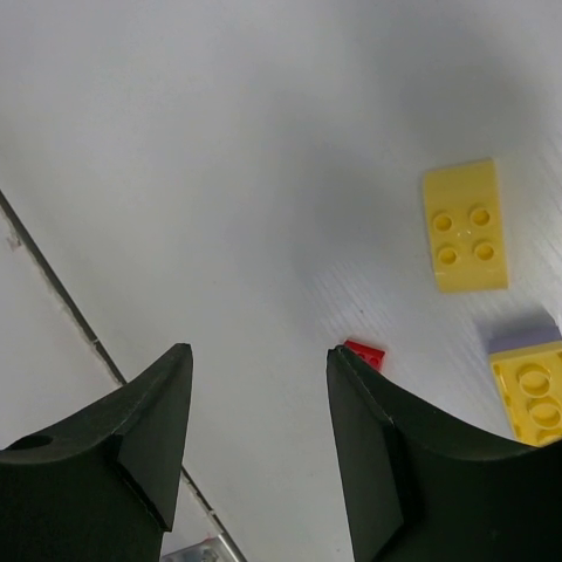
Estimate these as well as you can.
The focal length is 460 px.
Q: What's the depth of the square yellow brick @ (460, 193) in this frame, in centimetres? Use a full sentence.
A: From where the picture was taken, the square yellow brick @ (460, 193) is about 21.1cm away.
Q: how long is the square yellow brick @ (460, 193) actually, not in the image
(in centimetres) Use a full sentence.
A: In real life, the square yellow brick @ (460, 193) is about 6.0cm long.
